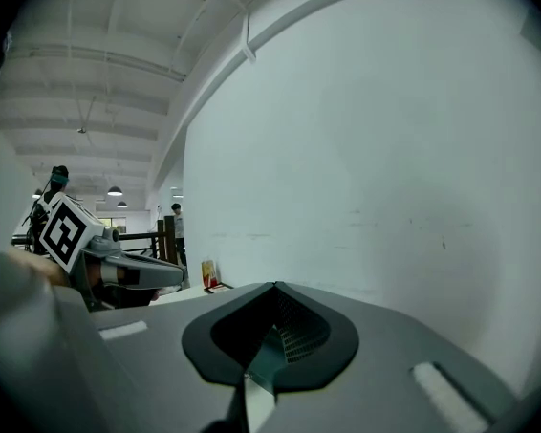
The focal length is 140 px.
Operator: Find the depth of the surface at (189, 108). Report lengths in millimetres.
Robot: 1095mm
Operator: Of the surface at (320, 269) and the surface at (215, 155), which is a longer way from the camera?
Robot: The surface at (215, 155)
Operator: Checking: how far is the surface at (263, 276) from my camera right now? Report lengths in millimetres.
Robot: 531mm
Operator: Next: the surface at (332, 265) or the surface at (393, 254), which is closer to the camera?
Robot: The surface at (393, 254)
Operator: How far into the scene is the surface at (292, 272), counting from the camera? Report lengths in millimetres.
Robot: 442mm
